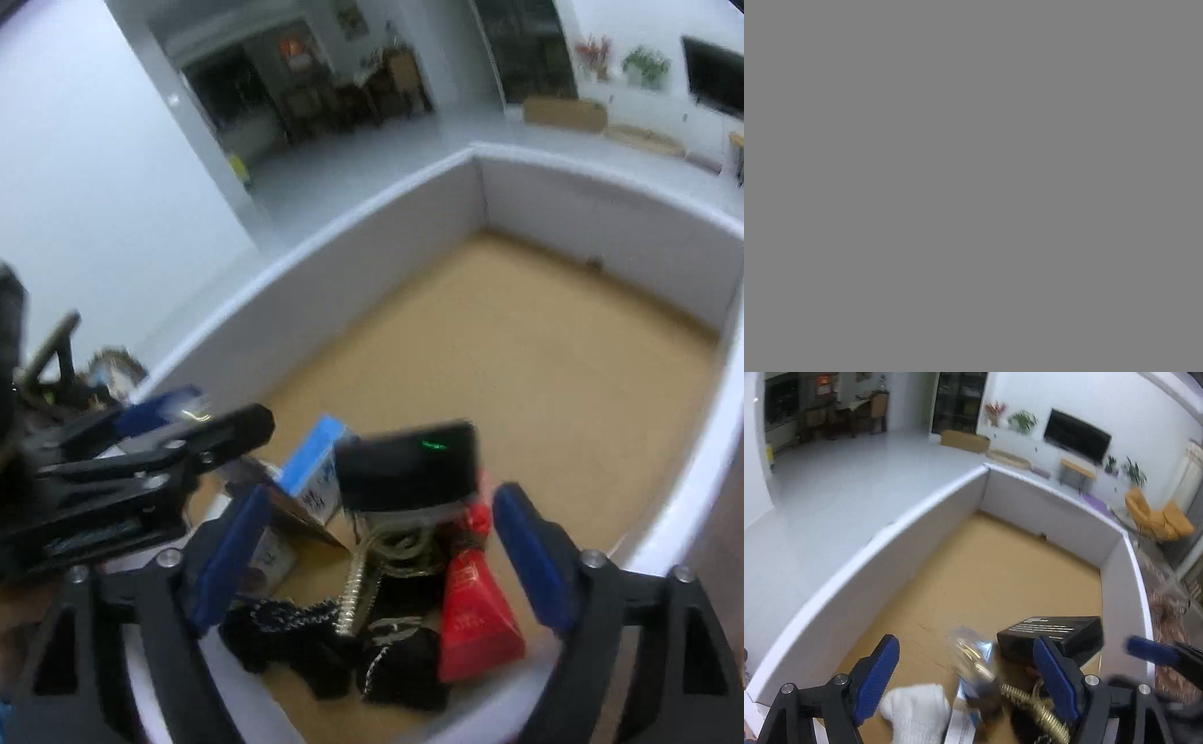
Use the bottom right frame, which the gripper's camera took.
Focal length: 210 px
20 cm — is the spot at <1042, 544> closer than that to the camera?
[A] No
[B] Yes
[A]

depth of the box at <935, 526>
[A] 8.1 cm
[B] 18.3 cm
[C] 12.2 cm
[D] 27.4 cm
[D]

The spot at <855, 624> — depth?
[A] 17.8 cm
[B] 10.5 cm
[A]

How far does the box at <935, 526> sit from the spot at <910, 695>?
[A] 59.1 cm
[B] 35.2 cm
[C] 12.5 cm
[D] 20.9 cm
[D]

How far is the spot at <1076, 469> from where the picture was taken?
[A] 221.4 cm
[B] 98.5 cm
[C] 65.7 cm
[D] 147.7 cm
[A]

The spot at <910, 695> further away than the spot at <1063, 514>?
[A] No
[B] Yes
[A]

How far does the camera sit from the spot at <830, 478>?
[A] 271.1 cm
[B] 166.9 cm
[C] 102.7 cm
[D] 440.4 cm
[B]

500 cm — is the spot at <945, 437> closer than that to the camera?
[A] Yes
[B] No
[A]

